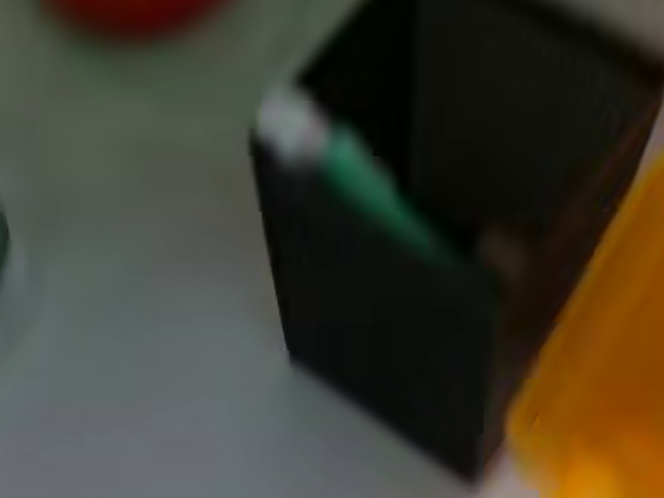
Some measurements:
Tell me whether the spot at <155, 56> is closer to the camera than the spot at <231, 417>.

Nope.

Estimate how far the spot at <231, 417> lies from the spot at <293, 471> in the physical scene.

Roughly 2.5 cm.

Where along the depth axis is the spot at <0, 51>, counting from the camera?

Roughly 36.9 cm.

What is the direct line distance between the spot at <0, 51> and the spot at <118, 257>?

Roughly 9.4 cm.

From the camera, how far is the spot at <201, 200>?

Roughly 34.1 cm.

The spot at <11, 321> is how far from the camera?

Roughly 32.5 cm.

How distant is the spot at <11, 321> from the spot at <201, 200>?

Roughly 7.2 cm.

